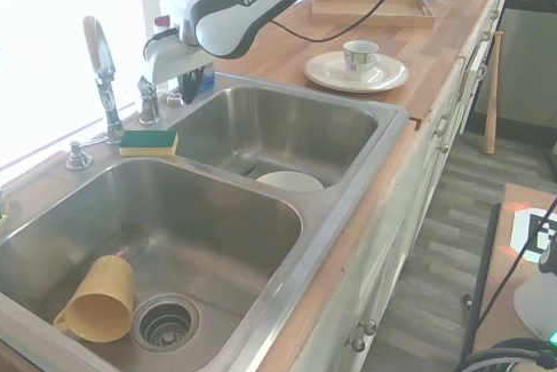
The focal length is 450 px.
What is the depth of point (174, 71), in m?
0.810
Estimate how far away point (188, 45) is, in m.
0.788
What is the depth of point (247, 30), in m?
0.619
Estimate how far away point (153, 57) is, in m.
0.765
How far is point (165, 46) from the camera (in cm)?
76.7
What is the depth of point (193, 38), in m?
0.763
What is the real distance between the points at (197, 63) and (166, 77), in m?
0.068
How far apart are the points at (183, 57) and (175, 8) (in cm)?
9.2
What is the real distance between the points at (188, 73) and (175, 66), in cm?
4.8
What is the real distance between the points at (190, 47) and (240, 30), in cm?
19.3
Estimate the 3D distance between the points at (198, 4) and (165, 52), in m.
0.154
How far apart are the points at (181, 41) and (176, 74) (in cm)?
6.7
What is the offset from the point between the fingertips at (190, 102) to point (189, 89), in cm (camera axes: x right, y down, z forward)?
0.2, -1.8, -4.9
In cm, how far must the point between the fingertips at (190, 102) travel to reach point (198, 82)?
5.9
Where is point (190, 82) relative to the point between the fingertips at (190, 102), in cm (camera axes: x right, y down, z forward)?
0.5, -2.9, -6.0
